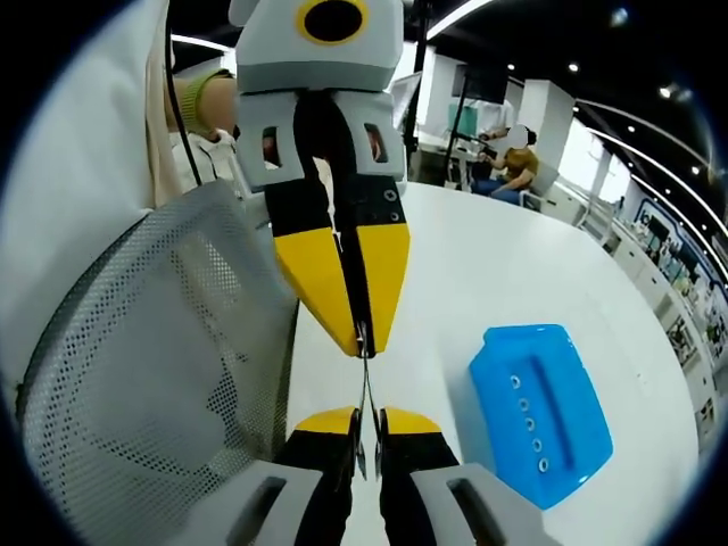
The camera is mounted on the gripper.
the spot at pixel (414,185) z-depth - 0.624 metres
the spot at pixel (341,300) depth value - 0.078 metres
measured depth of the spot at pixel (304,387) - 0.187 metres
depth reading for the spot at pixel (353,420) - 0.087 metres
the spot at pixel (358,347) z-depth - 0.080 metres
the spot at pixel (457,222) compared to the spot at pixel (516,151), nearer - the spot at pixel (457,222)
